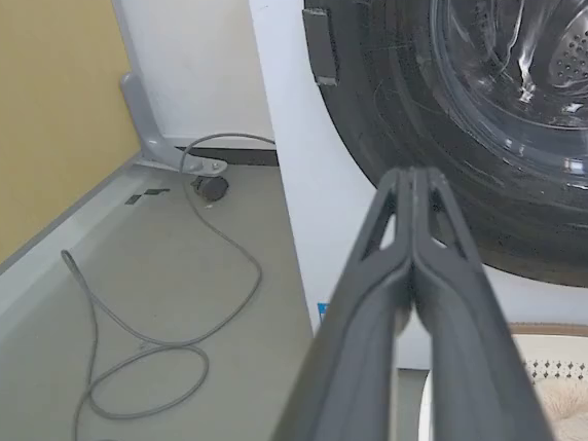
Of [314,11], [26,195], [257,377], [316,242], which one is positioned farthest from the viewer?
[26,195]

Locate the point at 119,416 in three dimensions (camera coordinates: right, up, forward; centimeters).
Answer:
(-21.8, -25.1, 76.1)

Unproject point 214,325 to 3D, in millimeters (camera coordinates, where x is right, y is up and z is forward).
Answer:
(-116, -158, 857)

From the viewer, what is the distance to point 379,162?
445 millimetres

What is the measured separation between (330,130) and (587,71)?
24.9cm

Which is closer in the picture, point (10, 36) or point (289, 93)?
point (289, 93)

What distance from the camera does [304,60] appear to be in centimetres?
43.8

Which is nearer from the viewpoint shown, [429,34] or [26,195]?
[429,34]

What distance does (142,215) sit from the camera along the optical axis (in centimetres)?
115.1

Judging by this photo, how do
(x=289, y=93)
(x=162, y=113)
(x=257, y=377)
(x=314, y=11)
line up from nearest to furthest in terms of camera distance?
(x=314, y=11), (x=289, y=93), (x=257, y=377), (x=162, y=113)

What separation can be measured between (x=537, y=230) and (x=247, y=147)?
84.8 centimetres

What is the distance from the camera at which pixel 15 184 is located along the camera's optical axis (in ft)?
3.068

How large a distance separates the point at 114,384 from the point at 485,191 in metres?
0.603

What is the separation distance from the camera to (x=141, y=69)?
115.2cm

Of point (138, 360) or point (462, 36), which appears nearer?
point (462, 36)

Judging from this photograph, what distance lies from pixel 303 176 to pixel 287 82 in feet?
0.335

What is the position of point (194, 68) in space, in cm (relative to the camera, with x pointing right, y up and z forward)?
(-20.7, 32.2, 111.0)

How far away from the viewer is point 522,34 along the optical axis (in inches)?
16.05

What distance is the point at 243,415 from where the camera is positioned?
71.6 cm

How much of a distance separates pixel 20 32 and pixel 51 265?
0.414 metres

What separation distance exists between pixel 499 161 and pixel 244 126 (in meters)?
0.797

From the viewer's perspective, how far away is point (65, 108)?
99.6 cm

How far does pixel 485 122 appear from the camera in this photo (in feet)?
1.466
